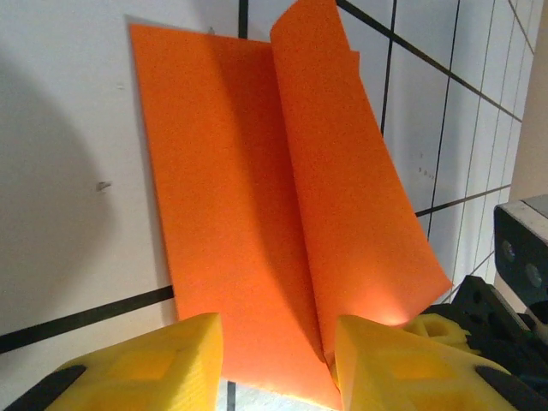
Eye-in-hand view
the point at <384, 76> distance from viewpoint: 17.0 centimetres
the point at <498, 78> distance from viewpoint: 36.2 centimetres
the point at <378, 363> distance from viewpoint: 6.6 centimetres
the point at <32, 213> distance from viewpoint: 6.8 centimetres
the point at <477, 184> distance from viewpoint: 36.1 centimetres
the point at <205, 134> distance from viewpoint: 9.6 centimetres
